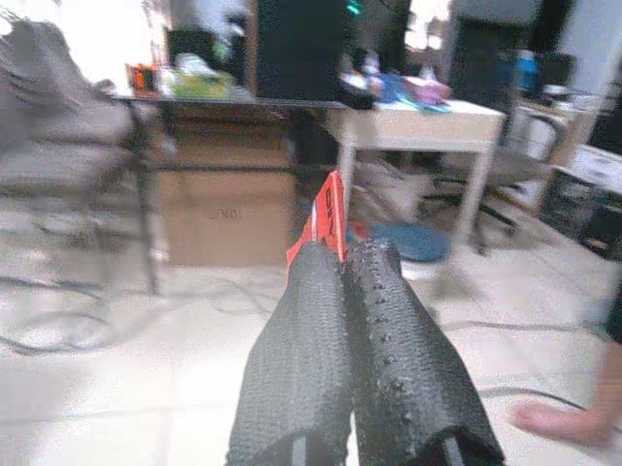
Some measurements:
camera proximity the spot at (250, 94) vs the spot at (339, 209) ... the spot at (339, 209)
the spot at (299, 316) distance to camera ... 6.4 cm
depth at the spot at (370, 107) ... 115.1 cm
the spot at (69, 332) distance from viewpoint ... 123.0 cm
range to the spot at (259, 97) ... 120.9 cm
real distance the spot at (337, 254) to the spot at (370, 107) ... 113.1 cm
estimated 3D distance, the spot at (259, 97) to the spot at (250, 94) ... 6.7 cm
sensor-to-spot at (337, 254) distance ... 9.2 cm
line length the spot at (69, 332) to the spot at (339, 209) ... 139.7 cm
